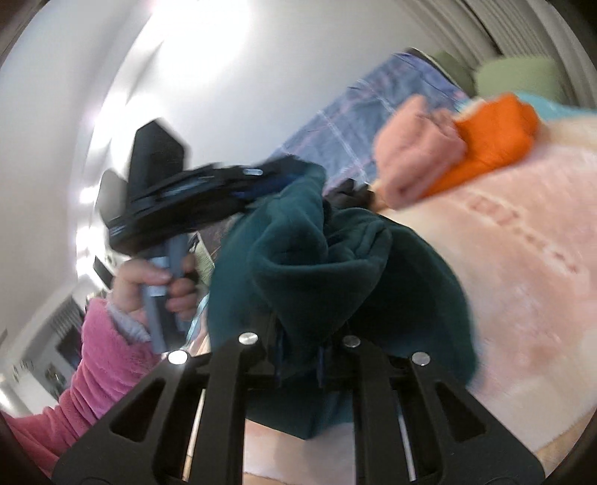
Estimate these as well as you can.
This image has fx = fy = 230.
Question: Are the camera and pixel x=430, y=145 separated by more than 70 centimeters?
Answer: no

